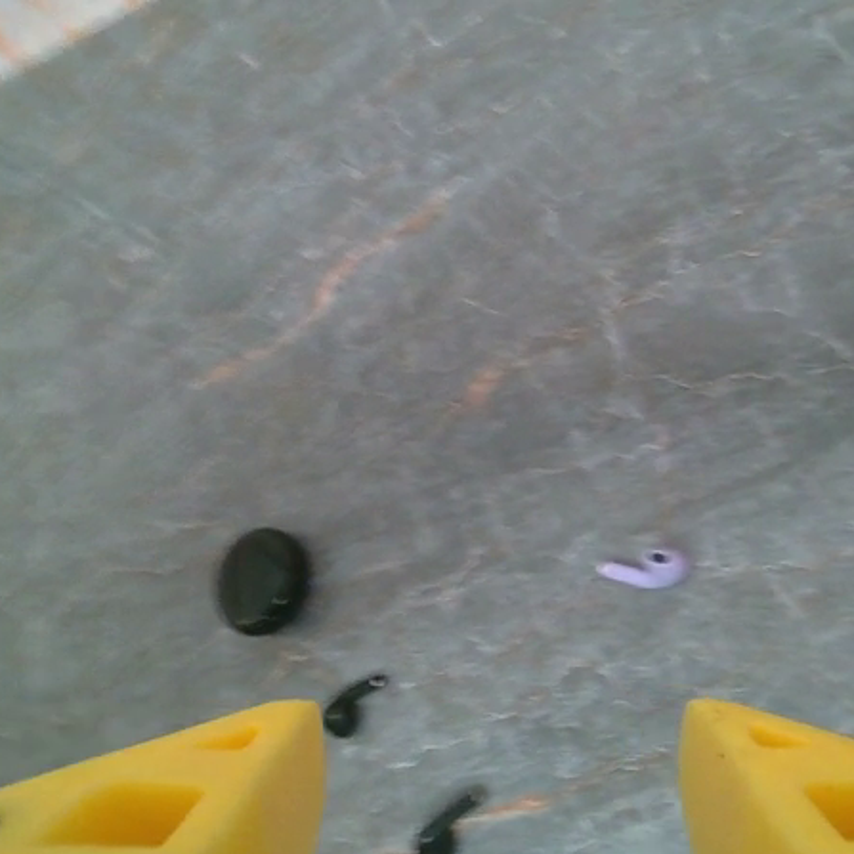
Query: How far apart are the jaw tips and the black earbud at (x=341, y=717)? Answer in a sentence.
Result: The black earbud at (x=341, y=717) is located 23.9 centimeters from the end effector's fingertips.
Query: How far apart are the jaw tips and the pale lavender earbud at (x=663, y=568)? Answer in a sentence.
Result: The pale lavender earbud at (x=663, y=568) is located 18.7 centimeters from the end effector's fingertips.
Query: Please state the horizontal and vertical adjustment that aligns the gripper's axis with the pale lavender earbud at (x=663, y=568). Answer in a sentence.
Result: The in-plane displacement from the gripper axis to the pale lavender earbud at (x=663, y=568) amounts to 5.9 centimeters to the right and 8.4 centimeters down.
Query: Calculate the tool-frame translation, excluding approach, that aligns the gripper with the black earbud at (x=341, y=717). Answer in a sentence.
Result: The alignment correction needed for the black earbud at (x=341, y=717) in the tool frame is 6.6 centimeters to the left and 16.3 centimeters down.
